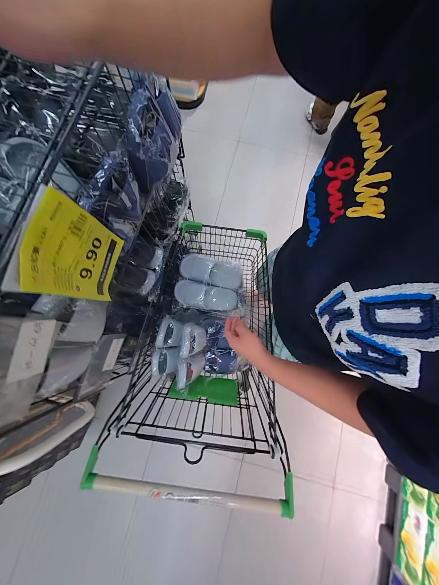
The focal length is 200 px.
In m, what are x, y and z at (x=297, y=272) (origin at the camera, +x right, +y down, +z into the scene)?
(0.137, -0.036, 0.352)

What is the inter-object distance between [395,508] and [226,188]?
2.657m

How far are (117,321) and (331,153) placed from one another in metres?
0.831

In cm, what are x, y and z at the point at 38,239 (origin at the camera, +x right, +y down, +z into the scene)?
(-24.1, -7.1, 26.8)

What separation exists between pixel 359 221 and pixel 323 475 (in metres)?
1.760

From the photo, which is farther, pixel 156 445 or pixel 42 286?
pixel 156 445

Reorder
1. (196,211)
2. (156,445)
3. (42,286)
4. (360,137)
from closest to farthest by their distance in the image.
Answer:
(360,137) < (42,286) < (156,445) < (196,211)

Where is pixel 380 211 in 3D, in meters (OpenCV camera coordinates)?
(0.169, -0.085, 0.211)

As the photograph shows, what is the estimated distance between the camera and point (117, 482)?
512 millimetres

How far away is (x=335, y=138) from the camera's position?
25.4 centimetres

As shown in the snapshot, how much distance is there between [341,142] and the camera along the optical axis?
248 millimetres

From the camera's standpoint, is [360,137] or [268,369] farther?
[268,369]

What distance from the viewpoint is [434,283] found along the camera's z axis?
6.65 inches

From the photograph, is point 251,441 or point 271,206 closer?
point 251,441

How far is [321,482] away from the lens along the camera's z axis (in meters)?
1.291

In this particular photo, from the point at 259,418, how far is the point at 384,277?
2.145 ft

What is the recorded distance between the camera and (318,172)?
28.5 cm

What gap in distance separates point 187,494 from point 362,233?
2.266 ft

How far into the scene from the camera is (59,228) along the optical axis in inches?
11.49

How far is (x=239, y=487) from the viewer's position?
523 millimetres

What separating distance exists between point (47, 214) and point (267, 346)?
67.2 centimetres

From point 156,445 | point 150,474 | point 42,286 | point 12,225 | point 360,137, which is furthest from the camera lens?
point 156,445

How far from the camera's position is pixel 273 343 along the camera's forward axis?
0.663m
